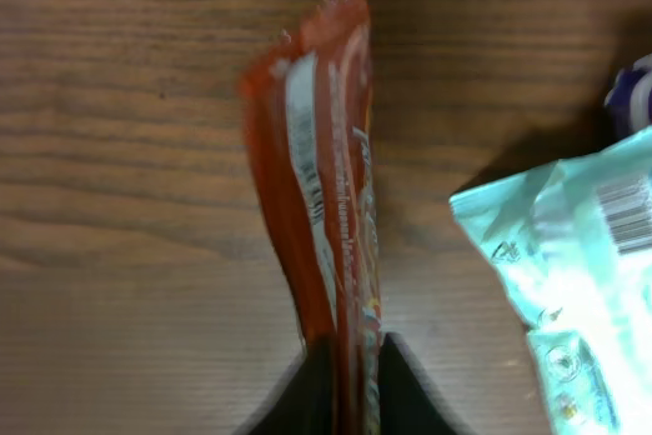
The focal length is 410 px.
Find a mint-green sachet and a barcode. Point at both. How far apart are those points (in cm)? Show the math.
Mint-green sachet: pixel (575, 226), depth: about 13.9 cm
Barcode: pixel (627, 201), depth: about 13.1 cm
Offset in the image plane: about 1.6 cm
Depth offset = 13.9 - 13.1 = 0.8 cm
Distance = sqrt(offset in the image plane^2 + depth offset^2) = sqrt(1.6^2 + 0.8^2) = 1.8 cm
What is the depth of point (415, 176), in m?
0.177
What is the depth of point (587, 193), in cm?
13.9
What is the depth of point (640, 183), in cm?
13.1
